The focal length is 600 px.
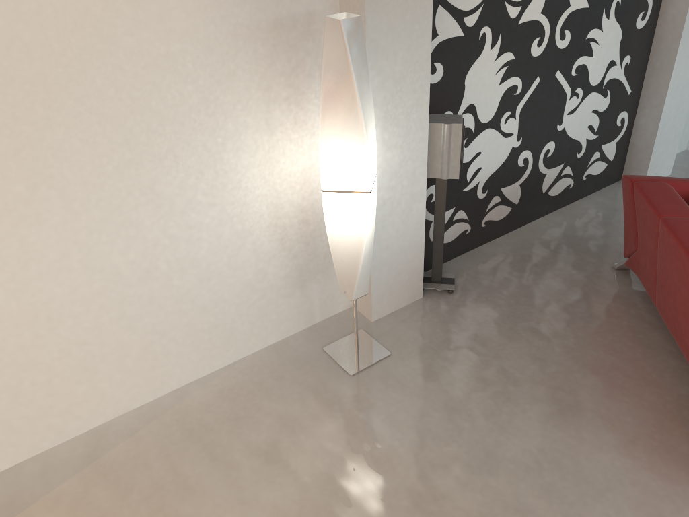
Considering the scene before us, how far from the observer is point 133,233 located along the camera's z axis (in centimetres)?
265

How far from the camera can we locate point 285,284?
3.30 meters

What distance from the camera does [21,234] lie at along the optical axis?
2.37 meters

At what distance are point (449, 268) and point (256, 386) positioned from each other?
158cm

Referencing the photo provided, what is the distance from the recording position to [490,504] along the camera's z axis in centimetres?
251

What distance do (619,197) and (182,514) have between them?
3.96 meters

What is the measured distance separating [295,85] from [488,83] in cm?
135

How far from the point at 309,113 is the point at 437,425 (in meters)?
1.64

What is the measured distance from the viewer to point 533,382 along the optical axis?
309cm

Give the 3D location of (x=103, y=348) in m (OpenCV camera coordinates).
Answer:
(-1.13, 0.42, 2.80)

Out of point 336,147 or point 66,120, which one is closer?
point 66,120

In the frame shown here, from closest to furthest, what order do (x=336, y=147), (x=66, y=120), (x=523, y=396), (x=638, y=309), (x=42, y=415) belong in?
(x=66, y=120) → (x=336, y=147) → (x=42, y=415) → (x=523, y=396) → (x=638, y=309)

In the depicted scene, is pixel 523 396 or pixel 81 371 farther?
pixel 523 396

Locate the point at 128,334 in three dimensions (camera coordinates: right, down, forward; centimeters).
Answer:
(-103, 36, 285)

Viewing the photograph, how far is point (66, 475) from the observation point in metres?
2.73

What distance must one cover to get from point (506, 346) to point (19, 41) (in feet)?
8.87

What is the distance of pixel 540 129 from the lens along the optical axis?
407cm

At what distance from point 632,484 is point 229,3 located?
8.70 ft

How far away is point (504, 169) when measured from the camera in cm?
402

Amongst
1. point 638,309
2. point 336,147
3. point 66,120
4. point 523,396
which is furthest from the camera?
point 638,309

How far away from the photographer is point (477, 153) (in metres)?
3.78

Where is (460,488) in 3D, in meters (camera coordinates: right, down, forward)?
(0.50, 0.99, 2.58)

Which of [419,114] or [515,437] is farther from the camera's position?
[419,114]
